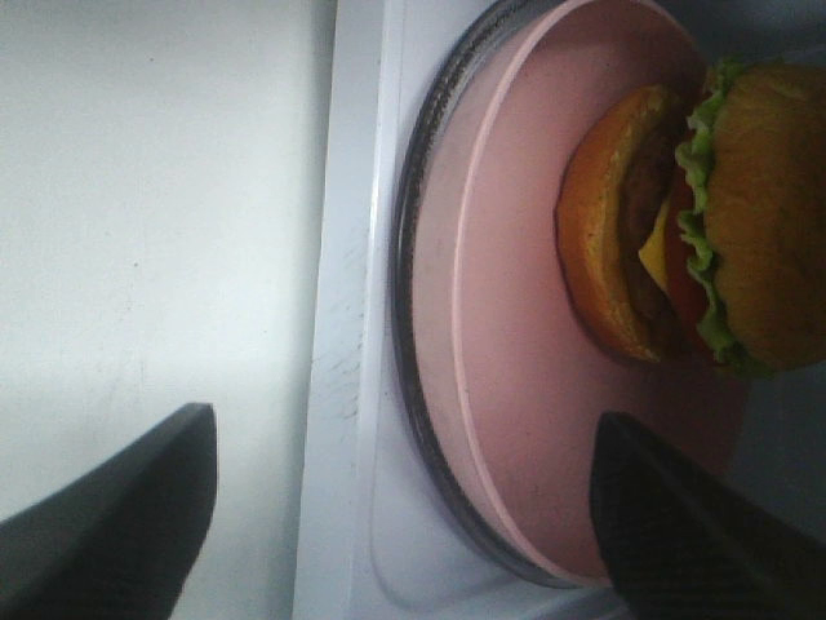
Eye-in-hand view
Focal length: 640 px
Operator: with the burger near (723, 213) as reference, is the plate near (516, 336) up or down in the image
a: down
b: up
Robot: a: down
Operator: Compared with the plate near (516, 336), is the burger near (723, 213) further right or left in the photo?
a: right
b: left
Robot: a: right
